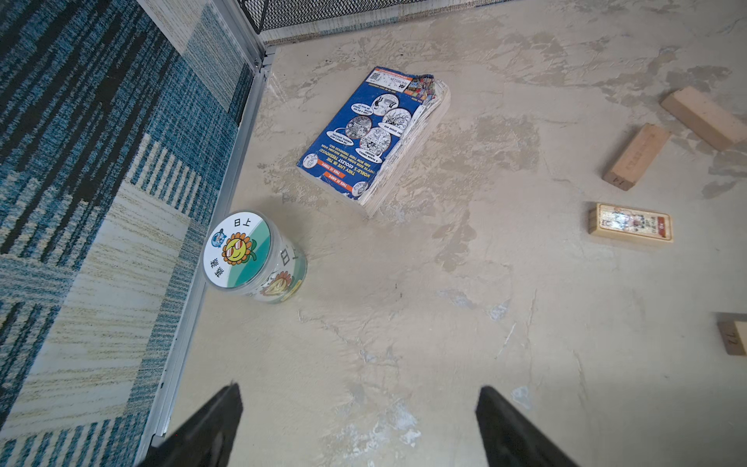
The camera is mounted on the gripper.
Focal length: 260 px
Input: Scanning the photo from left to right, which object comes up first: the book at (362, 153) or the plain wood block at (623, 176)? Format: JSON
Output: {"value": "the book"}
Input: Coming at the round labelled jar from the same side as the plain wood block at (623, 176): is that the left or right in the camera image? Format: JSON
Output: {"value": "right"}
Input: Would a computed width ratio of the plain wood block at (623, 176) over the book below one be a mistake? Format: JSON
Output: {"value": "no"}
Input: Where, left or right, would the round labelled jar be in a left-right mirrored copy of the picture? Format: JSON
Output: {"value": "right"}
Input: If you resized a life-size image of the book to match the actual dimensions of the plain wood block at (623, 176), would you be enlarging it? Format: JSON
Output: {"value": "no"}
